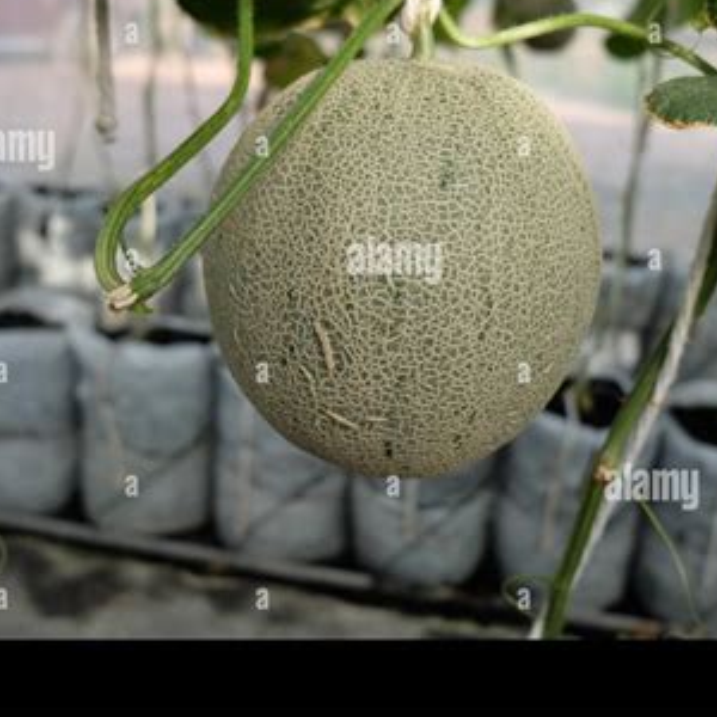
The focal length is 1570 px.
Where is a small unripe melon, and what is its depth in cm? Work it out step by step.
Pixel: (405, 266)
Opposite edges: (333, 462), (486, 70)
Size in pixels = √((486 − 333)² + (462 − 70)²) = 421 px
Actual size ≈ 13.8 cm
Depth = focal length × actual size / size in pixels = 1570 × 13.8 / 421 = 51.5 cm
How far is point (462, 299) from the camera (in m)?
0.51
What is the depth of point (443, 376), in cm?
51.5
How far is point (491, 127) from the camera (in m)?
0.52
